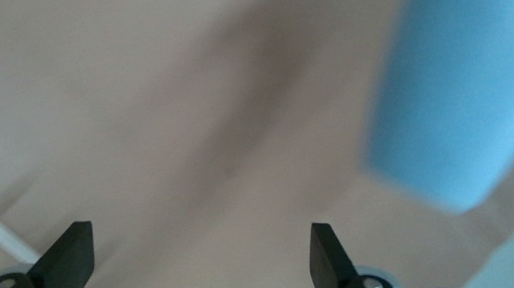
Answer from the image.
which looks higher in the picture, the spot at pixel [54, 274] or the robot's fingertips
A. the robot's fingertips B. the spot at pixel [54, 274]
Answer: A
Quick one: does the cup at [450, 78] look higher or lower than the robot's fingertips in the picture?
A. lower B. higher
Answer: B
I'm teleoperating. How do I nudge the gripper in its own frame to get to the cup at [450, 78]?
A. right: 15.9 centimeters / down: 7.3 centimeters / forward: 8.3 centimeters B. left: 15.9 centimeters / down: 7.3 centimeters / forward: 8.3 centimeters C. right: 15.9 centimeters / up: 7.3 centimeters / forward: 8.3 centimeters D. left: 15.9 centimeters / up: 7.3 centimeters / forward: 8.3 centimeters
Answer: C
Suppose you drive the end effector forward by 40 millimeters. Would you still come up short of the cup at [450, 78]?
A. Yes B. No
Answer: A
